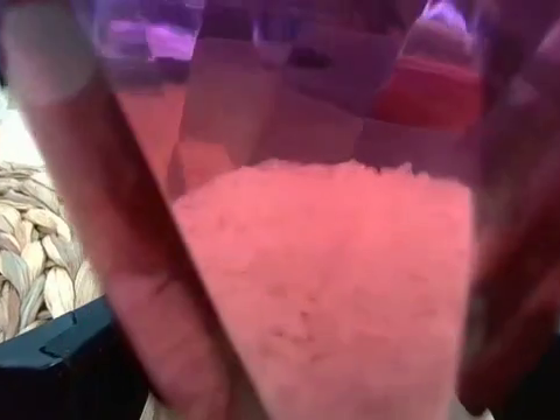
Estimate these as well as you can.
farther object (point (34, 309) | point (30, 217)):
Point (30, 217).
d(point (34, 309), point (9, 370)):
5 in.
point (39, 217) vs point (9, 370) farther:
Point (39, 217).
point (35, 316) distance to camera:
6 in.
